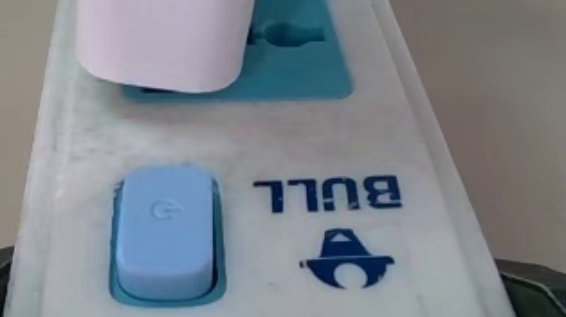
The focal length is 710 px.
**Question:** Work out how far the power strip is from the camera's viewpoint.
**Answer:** That's 0.079 m.

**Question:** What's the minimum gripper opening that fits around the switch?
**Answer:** Roughly 0.011 m.

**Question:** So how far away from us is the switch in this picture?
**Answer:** About 0.076 m from the camera.

